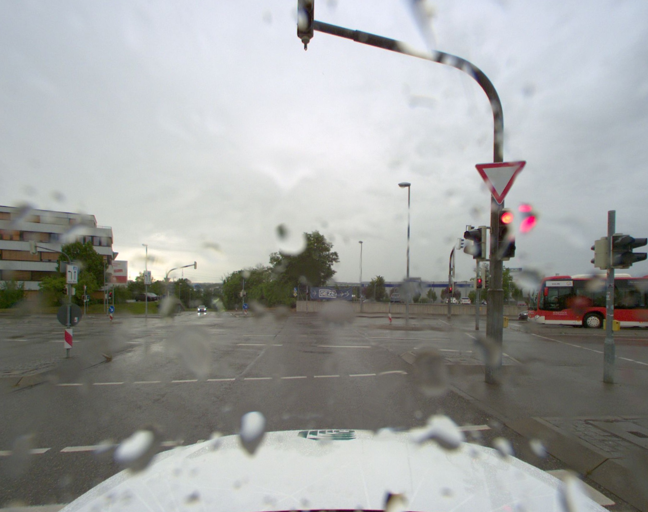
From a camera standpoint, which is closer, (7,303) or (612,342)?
(612,342)

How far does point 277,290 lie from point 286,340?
174ft

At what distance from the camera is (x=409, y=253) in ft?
65.7

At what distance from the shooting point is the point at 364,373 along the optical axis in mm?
6934

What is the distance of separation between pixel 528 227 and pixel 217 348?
9227 mm

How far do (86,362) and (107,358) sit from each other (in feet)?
1.81

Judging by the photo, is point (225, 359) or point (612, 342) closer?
point (612, 342)

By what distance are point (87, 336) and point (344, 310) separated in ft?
110

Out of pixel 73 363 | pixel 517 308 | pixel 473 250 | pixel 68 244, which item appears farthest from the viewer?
pixel 68 244

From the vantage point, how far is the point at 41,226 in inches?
2287

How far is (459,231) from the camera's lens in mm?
6705

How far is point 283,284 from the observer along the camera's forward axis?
62.2m

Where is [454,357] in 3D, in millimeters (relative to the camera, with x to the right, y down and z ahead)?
(3075, 2369, 8000)

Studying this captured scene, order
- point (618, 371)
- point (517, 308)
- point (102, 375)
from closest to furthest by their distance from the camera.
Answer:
point (618, 371)
point (102, 375)
point (517, 308)

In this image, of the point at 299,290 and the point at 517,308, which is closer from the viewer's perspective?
the point at 517,308

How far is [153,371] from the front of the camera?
754 centimetres

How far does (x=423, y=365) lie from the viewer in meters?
7.34

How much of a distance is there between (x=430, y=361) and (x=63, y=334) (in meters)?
8.86

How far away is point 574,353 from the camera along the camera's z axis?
995 cm

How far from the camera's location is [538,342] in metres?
12.9

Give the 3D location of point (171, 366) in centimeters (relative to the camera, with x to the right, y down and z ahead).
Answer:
(-366, 262, 809)

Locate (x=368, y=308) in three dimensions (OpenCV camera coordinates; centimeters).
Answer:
(497, 587, 3859)

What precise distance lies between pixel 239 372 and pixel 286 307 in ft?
162
